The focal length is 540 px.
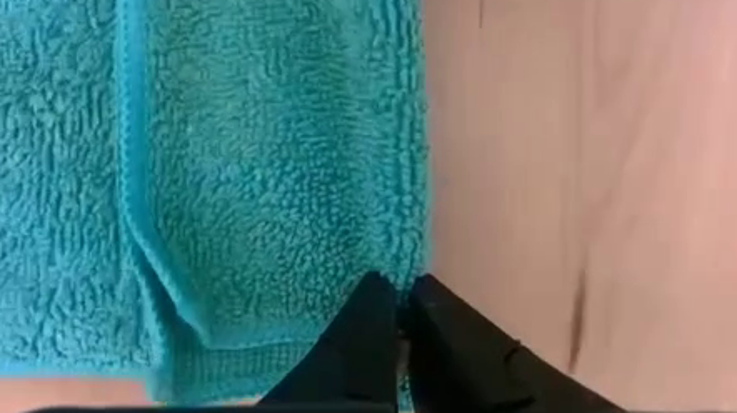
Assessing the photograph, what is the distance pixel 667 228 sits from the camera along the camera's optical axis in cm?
12.3

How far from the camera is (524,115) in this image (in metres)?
0.122

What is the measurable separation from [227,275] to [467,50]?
0.072 metres

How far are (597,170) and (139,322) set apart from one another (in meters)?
0.106

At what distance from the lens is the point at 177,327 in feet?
0.376

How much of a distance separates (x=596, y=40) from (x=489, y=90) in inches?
1.04

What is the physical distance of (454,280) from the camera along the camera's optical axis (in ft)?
0.400

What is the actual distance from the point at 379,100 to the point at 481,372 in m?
0.066

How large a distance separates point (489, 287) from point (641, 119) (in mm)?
51

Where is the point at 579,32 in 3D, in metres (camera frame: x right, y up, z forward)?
(0.047, 0.039, 0.121)

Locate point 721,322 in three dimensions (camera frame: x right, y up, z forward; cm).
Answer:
(8.0, -2.6, 12.4)

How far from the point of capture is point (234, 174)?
4.47 inches

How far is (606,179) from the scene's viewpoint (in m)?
0.123

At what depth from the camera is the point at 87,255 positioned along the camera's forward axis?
114 millimetres

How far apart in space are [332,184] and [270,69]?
0.090ft

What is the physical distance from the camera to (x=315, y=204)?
11.4 cm

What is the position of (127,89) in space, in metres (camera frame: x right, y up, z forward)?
(-0.051, 0.025, 0.112)

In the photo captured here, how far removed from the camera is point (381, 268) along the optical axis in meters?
0.114
